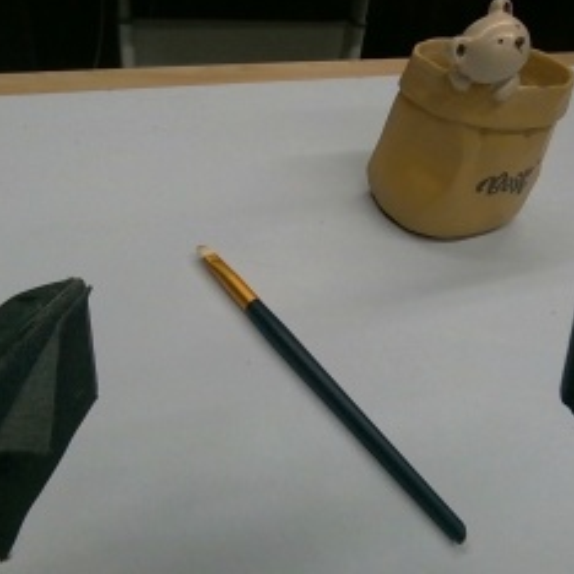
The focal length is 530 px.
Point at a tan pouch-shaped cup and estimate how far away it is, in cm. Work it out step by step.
Pixel: (464, 141)
Edge pixels: (391, 109), (538, 165)
Size in the image = sqrt((538 - 391)^2 + (165 - 109)^2) = 157 px
True size: about 7.4 cm
Depth = focal length * true size / size in the image = 530 * 7.4 / 157 = 25.0 cm
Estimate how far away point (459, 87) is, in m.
0.220
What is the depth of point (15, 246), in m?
0.229
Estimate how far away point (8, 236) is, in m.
0.234
